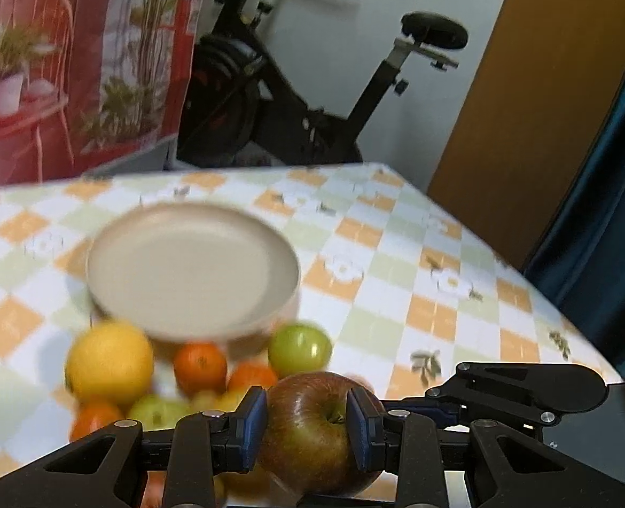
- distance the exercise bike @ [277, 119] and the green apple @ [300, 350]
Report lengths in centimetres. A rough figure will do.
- 120 centimetres
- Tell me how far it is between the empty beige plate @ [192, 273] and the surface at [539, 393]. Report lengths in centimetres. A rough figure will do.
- 30 centimetres
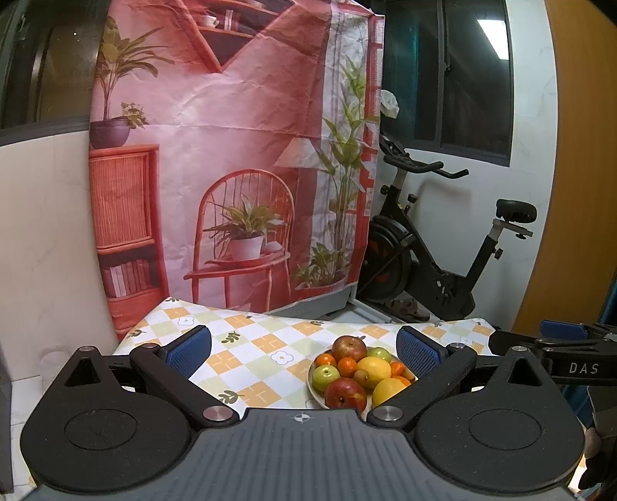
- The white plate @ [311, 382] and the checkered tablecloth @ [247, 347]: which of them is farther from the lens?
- the checkered tablecloth
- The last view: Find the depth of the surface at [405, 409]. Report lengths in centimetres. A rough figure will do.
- 6 centimetres
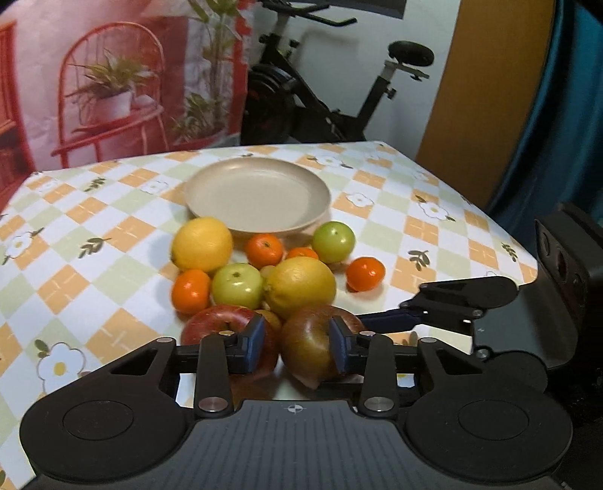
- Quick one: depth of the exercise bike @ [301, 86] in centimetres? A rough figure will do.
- 121 centimetres
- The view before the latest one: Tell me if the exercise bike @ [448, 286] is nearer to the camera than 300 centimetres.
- yes
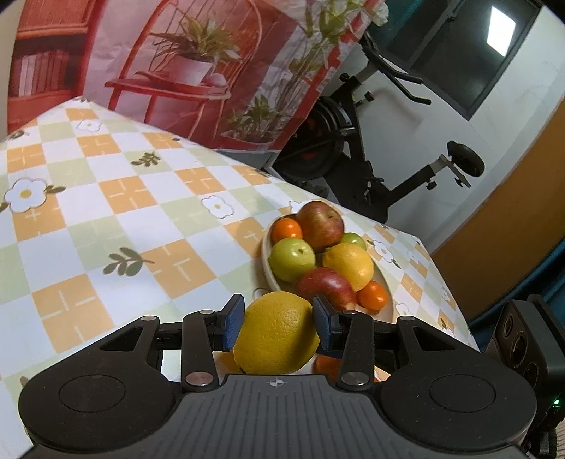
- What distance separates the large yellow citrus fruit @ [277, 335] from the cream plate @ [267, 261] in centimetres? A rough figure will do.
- 12 centimetres
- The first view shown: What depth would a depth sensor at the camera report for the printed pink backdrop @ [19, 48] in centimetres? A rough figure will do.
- 61 centimetres
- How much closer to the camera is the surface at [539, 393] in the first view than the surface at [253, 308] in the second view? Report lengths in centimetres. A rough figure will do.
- 101 centimetres
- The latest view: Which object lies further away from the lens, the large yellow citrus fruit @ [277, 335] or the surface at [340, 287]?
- the surface at [340, 287]
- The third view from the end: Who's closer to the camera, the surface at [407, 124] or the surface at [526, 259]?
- the surface at [526, 259]
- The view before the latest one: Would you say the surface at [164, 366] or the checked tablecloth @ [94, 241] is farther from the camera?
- the checked tablecloth @ [94, 241]
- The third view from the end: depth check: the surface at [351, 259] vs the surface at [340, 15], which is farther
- the surface at [351, 259]
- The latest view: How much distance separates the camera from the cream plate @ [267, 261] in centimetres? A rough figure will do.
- 26 centimetres
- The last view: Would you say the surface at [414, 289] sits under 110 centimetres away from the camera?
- yes
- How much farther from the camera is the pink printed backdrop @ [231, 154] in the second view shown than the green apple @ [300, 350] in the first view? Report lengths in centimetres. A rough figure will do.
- 62 centimetres
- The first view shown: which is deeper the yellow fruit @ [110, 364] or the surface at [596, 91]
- the surface at [596, 91]
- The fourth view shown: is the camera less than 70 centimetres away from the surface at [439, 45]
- no
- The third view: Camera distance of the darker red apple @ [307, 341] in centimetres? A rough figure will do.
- 17 centimetres
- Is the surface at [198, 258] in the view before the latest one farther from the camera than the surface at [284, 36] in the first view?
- no
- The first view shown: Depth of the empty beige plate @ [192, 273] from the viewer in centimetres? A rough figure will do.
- 36 centimetres
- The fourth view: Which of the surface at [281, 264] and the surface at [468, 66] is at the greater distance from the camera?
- the surface at [468, 66]
